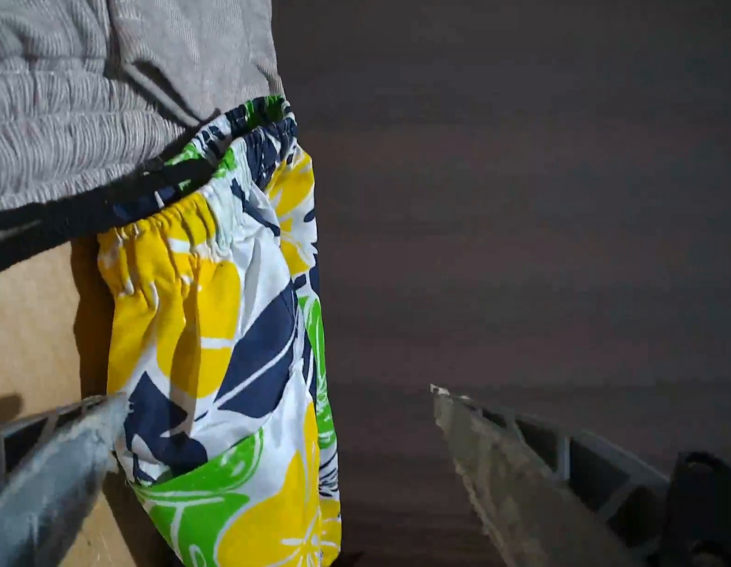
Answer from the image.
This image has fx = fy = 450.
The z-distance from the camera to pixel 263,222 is 8 inches.
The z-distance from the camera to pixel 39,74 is 4 inches.
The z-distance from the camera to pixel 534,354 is 39 inches.
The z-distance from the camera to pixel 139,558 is 7 inches.
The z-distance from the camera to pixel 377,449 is 43 inches.
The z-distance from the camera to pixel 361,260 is 37 inches.
